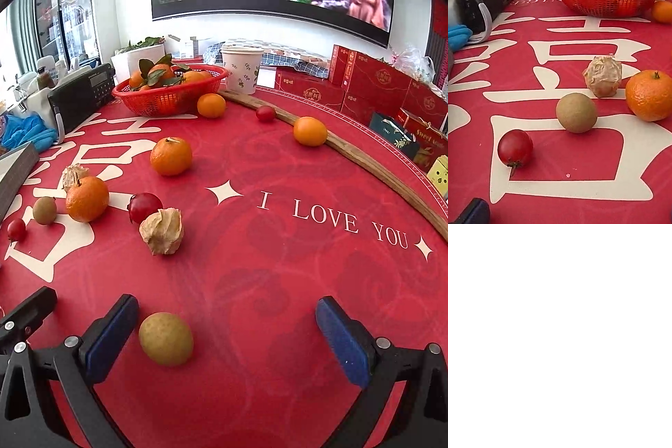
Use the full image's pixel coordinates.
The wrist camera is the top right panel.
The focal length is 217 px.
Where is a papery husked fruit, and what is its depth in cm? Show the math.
Pixel: (602, 75)
Endpoints: (589, 89), (619, 61)
Size in pixels = √((619 − 589)² + (89 − 61)²) = 41 px
Actual size ≈ 3.0 cm
Distance from the camera = focal length × actual size ÷ size in pixels = 217 × 3.0 ÷ 41 = 15.9 cm
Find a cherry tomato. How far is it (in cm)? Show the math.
Pixel: (515, 148)
Endpoints: (515, 129), (515, 168)
Size in pixels = 168 − 129 = 39 px
Actual size ≈ 2.2 cm
Distance from the camera = focal length × actual size ÷ size in pixels = 217 × 2.2 ÷ 39 = 12.2 cm
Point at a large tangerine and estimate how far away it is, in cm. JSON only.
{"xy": [652, 96], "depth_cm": 12.8}
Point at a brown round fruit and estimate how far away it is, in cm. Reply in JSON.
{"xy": [577, 112], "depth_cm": 12.8}
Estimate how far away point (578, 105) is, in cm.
12.9
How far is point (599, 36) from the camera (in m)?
0.222
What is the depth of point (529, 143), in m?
0.123
